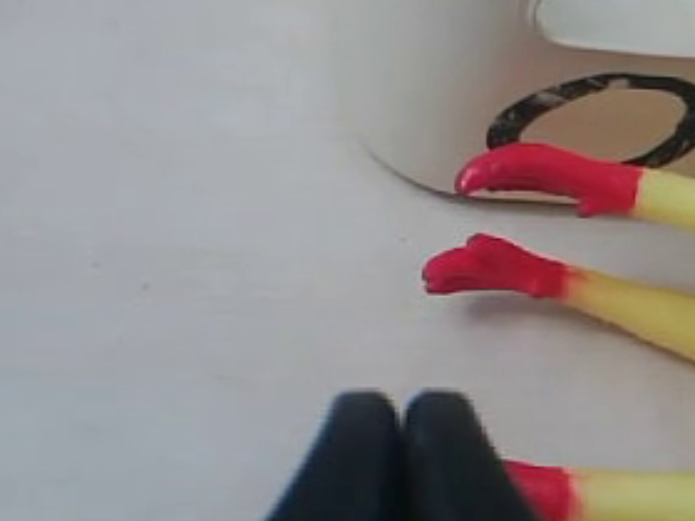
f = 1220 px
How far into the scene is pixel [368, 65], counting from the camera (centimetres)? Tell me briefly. Estimated at 36.5 centimetres.
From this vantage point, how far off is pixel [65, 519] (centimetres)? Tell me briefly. Its depth is about 33.2 centimetres.
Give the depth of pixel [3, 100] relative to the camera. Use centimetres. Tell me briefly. 39.6 centimetres.
